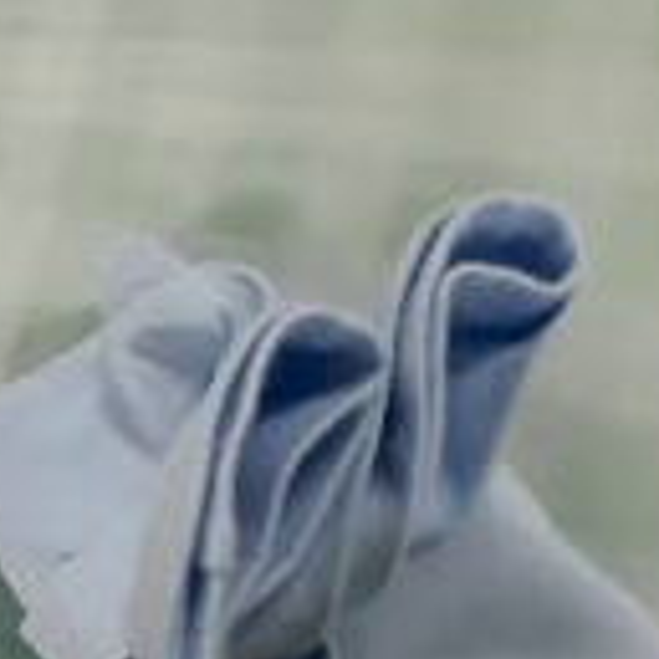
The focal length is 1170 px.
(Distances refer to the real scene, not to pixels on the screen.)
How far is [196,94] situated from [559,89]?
0.14 metres

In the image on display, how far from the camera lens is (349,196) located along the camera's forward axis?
1.455 feet

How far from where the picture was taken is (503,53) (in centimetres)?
43.8

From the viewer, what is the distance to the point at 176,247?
1.525 feet

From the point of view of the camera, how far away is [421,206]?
1.417 ft

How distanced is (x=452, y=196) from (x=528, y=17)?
0.07m

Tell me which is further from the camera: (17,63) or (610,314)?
(17,63)

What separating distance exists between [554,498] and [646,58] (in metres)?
0.15

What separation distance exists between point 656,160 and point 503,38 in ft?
0.24

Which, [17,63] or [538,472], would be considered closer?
[538,472]

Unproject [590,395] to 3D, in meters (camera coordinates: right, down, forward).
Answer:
(0.083, 0.022, 0.389)

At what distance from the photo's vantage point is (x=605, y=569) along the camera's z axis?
372 millimetres

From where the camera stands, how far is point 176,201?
0.47m

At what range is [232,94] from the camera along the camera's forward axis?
0.48m

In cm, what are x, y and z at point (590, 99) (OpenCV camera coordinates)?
(8.6, -7.6, 42.0)

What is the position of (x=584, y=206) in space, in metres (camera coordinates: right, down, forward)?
(0.083, -0.040, 0.409)

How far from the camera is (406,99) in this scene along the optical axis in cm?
44.8

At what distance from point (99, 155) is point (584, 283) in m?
0.21

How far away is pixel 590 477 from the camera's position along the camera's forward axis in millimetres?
382

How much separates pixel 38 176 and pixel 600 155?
233 millimetres
